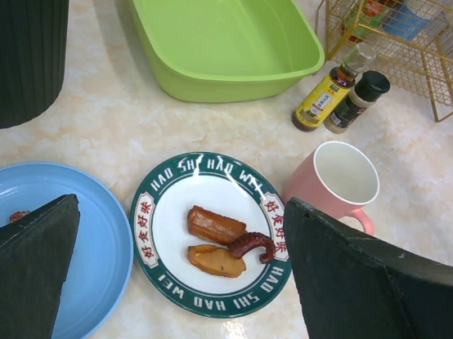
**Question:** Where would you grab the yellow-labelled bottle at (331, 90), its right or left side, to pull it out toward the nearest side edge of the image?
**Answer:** right

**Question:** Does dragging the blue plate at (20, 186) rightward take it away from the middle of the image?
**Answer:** no

